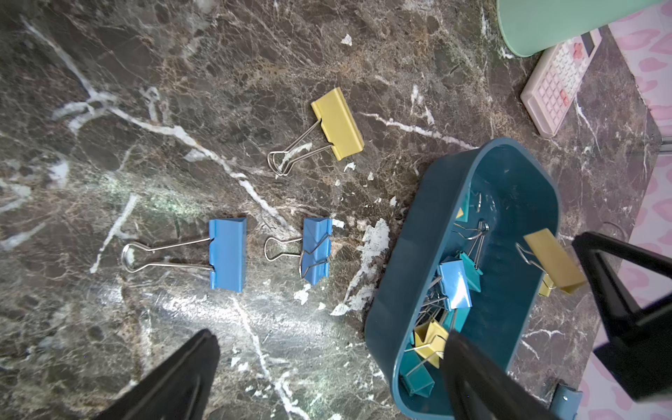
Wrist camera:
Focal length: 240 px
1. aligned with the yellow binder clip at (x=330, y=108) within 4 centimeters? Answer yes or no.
No
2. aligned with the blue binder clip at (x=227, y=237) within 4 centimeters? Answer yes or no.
No
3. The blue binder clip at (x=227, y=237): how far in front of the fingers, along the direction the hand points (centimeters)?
The blue binder clip at (x=227, y=237) is 8.5 centimeters ahead.
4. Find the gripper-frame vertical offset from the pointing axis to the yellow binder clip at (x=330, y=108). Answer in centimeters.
For the arm to point straight at the yellow binder clip at (x=330, y=108), its up/down shift in the gripper's own frame is 7.0 centimeters up.
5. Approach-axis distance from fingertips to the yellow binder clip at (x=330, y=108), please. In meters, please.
Approximately 0.144 meters.
